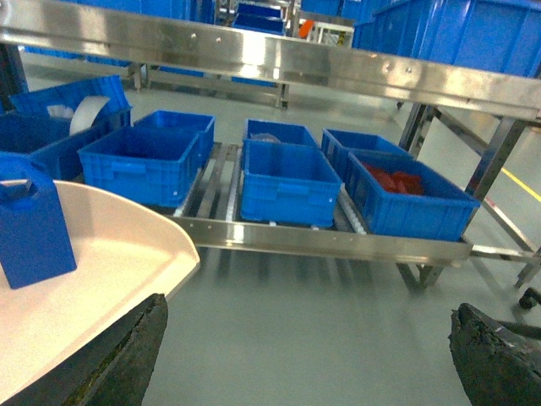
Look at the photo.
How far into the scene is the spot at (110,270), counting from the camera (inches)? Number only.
11.2

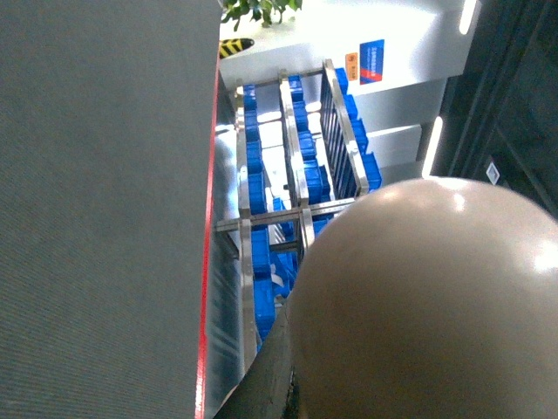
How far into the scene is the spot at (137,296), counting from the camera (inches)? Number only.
13.1

